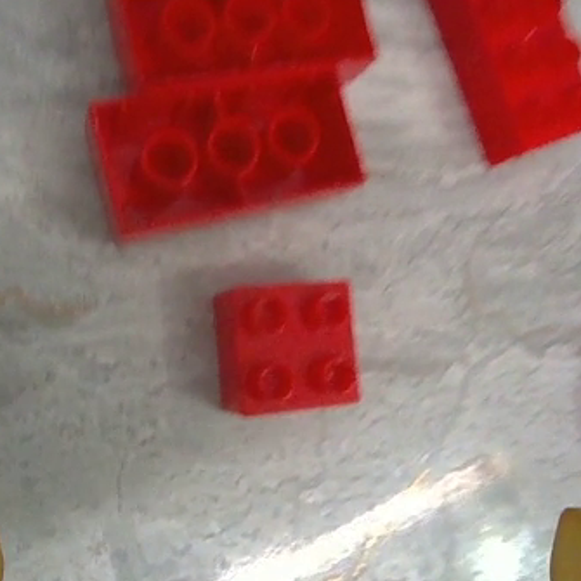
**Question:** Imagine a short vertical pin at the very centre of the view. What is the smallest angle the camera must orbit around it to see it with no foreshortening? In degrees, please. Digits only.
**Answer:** 70

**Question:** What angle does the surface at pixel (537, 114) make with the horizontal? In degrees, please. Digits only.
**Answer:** 7

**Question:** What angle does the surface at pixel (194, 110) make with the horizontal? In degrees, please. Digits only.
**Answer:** 13

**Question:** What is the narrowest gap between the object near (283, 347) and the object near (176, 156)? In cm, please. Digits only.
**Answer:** 1.7

